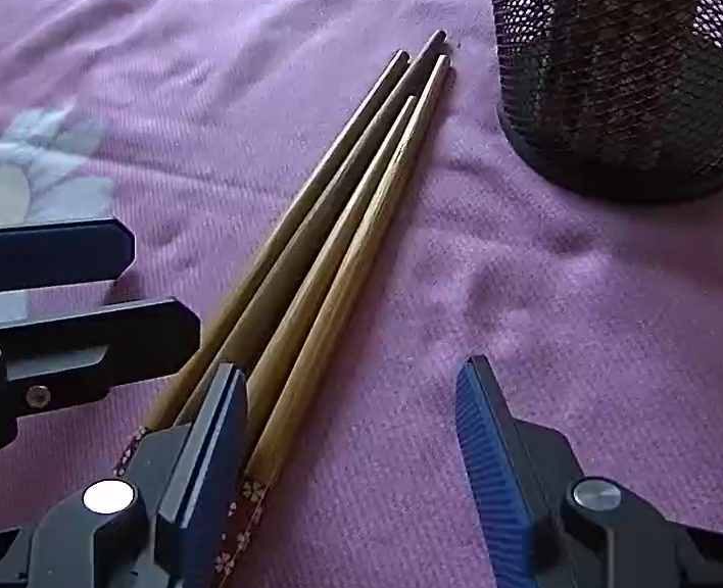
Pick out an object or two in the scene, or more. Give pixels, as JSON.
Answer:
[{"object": "black mesh holder", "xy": [639, 31]}]

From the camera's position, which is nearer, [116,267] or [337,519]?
[337,519]

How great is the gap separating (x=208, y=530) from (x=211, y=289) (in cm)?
8.6

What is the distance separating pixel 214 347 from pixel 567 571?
0.314 ft

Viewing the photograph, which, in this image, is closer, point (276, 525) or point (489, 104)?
point (276, 525)

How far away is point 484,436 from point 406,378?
3.5cm

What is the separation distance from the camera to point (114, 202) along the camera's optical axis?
0.19 m

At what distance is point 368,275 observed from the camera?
15.0 centimetres

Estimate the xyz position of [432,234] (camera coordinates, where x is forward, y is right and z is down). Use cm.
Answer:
(15.3, 1.7, -1.4)

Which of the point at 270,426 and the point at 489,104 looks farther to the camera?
the point at 489,104

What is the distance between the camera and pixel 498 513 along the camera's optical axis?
8.8cm

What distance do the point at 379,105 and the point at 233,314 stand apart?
79 mm

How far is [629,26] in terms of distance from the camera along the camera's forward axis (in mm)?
110

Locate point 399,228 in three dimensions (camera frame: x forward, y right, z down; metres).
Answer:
(0.157, 0.010, -0.016)

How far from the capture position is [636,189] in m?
0.14

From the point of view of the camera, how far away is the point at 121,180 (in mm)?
193

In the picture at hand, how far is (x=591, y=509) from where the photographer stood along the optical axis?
2.99 inches

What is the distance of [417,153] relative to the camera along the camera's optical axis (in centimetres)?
16.9
